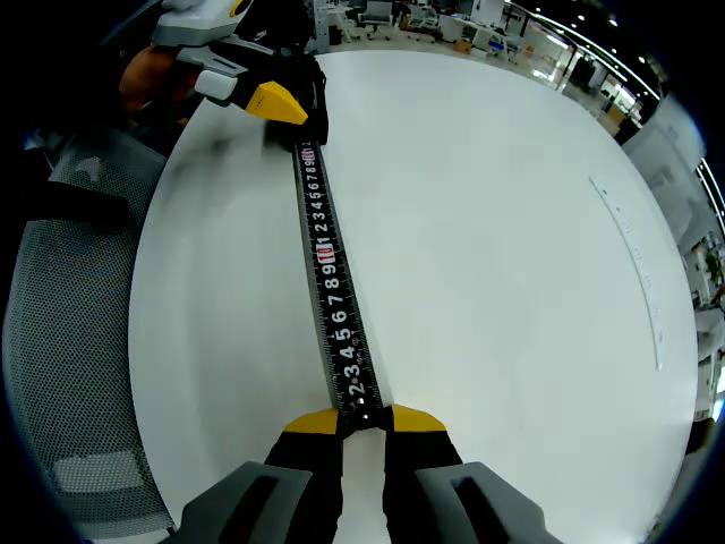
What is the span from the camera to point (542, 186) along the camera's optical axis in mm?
187

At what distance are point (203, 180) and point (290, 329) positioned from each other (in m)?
0.184

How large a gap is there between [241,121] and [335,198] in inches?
7.83

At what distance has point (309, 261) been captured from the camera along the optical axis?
0.139 metres

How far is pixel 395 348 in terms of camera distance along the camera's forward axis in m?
0.138

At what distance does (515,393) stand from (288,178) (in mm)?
239

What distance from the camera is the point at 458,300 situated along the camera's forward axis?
148 mm

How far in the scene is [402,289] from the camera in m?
0.150

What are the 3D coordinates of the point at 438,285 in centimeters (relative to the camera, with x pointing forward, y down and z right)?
(15.1, -0.3, 4.7)

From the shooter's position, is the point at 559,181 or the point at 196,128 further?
the point at 196,128

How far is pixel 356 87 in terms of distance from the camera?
0.233 meters

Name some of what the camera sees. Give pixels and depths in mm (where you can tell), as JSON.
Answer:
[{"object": "case", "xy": [298, 100]}, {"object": "numbered blade", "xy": [332, 283], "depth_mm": 129}]

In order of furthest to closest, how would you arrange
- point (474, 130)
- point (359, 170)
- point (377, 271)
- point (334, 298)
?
point (474, 130), point (359, 170), point (377, 271), point (334, 298)

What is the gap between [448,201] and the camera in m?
0.172

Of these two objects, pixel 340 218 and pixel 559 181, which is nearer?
pixel 340 218

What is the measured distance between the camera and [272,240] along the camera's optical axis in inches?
6.29

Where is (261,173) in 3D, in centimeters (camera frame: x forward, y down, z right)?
(18.2, -10.3, -9.4)

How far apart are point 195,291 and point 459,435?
20.8 centimetres
